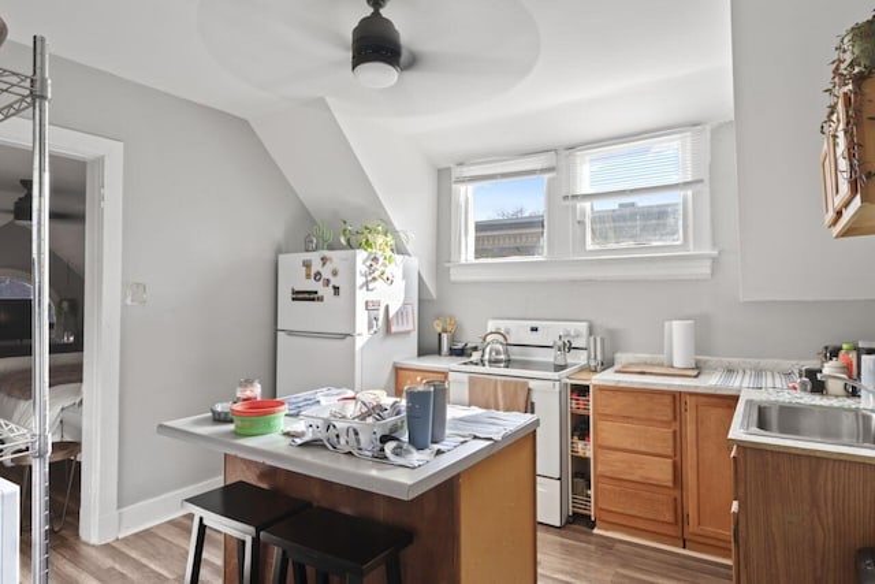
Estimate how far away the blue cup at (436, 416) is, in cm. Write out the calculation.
Edges: (435, 380), (442, 441)
True size: about 18.0 cm
Size in pixels = sqrt((442 - 435)^2 + (441 - 380)^2) = 61 px
Focal length: about 530 px
Depth = focal length * true size / size in pixels = 530 * 18.0 / 61 = 156.4 cm
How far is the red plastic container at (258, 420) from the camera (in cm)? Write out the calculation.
Edges: (231, 414), (286, 411)
True size: about 17.3 cm
Size in pixels = sqrt((286 - 231)^2 + (414 - 411)^2) = 55 px
Depth = focal length * true size / size in pixels = 530 * 17.3 / 55 = 166.7 cm
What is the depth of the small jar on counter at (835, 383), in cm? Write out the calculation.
Edges: (834, 359), (834, 396)
True size: about 16.3 cm
Size in pixels = 396 - 359 = 37 px
Depth = focal length * true size / size in pixels = 530 * 16.3 / 37 = 233.5 cm
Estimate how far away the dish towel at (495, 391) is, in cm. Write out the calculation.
Edges: (467, 391), (529, 396)
True size: about 36.9 cm
Size in pixels = sqrt((529 - 467)^2 + (396 - 391)^2) = 62 px
Depth = focal length * true size / size in pixels = 530 * 36.9 / 62 = 315.4 cm
